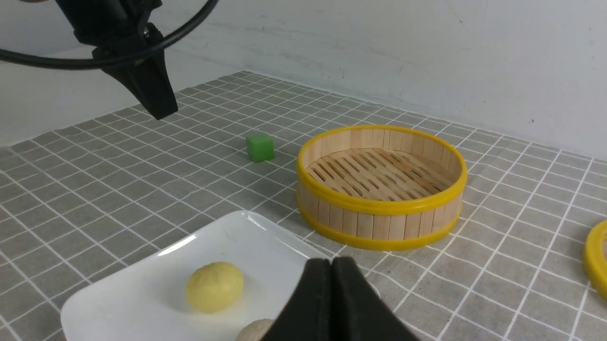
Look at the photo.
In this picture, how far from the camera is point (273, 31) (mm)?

Its depth is about 1030 mm.

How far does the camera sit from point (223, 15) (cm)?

110.9 cm, roughly.

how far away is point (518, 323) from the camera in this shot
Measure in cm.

Somewhere near 41.3 cm.

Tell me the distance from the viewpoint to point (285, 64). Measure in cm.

105.1 cm, roughly.

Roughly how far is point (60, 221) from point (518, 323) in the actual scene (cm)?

approx 55.4 cm

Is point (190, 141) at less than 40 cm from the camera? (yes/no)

no

